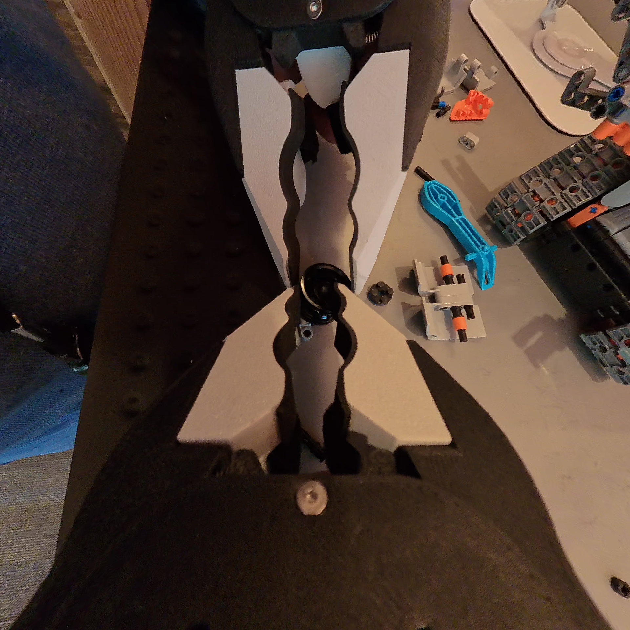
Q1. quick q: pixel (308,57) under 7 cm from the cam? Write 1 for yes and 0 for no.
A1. 0

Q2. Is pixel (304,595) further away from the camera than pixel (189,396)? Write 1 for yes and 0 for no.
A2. 0

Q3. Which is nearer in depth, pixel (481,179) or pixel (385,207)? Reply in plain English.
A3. Looks like pixel (385,207).

